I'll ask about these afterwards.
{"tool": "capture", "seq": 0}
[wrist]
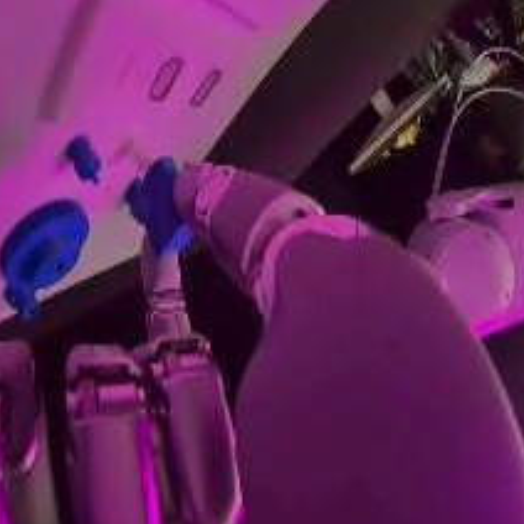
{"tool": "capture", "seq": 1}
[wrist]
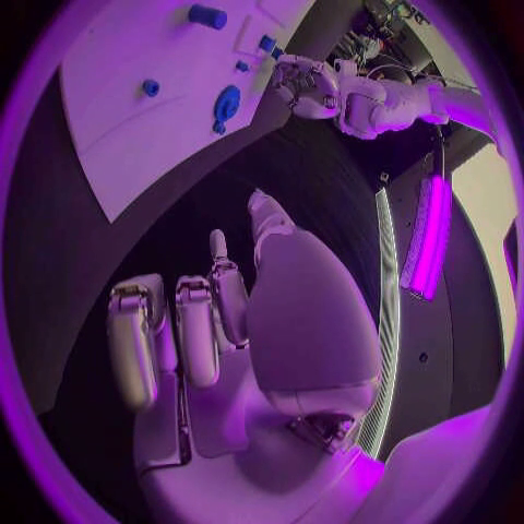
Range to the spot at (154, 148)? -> It's roughly 15.5 cm from the lens.
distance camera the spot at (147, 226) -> It's roughly 26.5 cm from the lens.
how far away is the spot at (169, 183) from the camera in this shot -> 25.4 cm or so.
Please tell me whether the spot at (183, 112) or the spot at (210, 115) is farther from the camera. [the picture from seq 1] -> That's the spot at (210, 115).
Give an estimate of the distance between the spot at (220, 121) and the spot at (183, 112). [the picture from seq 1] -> Approximately 9.4 cm.
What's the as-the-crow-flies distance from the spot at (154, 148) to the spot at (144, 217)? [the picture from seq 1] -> Somewhere around 12.9 cm.
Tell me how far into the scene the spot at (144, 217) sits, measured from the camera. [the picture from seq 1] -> Somewhere near 23.8 cm.
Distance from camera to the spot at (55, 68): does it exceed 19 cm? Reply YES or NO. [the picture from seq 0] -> NO.
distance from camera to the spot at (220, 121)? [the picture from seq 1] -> About 22.9 cm.
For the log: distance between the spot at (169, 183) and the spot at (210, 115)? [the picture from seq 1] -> Close to 13.5 cm.
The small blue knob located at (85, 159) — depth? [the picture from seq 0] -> I'd estimate 15.4 cm.
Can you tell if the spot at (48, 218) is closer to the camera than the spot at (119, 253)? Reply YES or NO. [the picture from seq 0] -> YES.
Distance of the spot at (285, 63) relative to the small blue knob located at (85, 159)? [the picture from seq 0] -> About 17.2 cm, straight-line.
